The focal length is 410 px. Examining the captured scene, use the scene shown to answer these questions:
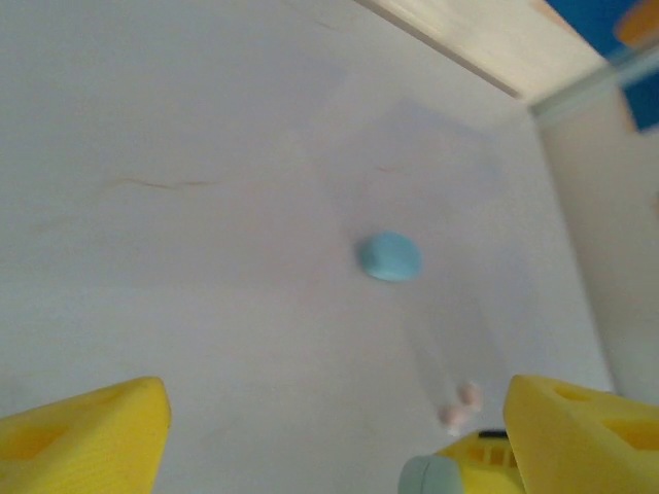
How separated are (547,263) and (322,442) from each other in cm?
47.4

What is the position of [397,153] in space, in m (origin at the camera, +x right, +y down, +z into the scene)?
(0.075, -0.102, 0.448)

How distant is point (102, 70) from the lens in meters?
0.266

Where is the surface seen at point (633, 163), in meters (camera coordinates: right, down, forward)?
(0.521, -0.143, 0.687)

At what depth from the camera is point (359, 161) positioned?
402 mm

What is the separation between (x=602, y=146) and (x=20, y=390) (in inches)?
34.35

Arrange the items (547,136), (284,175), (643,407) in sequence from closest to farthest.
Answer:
(643,407) → (284,175) → (547,136)

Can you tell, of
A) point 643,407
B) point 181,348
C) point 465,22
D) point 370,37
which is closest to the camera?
point 643,407

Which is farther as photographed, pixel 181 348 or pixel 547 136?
pixel 547 136

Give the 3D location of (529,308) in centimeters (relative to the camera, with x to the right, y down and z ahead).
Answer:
(26.3, 8.2, 53.1)

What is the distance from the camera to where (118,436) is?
0.243 feet

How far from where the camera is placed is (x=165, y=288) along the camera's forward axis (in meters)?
0.250

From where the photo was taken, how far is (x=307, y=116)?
37.5 centimetres

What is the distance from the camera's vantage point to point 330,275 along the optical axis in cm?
33.5

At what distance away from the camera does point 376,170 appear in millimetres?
414

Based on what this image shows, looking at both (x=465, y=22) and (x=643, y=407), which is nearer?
(x=643, y=407)

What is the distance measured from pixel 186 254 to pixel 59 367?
94 mm

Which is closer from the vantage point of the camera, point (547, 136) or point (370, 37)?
point (370, 37)

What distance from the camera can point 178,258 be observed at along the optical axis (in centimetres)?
26.1

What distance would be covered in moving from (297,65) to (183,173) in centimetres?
17.7

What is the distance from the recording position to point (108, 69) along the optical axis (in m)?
0.269

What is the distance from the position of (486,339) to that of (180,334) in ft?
1.102

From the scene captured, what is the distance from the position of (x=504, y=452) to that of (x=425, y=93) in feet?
1.439
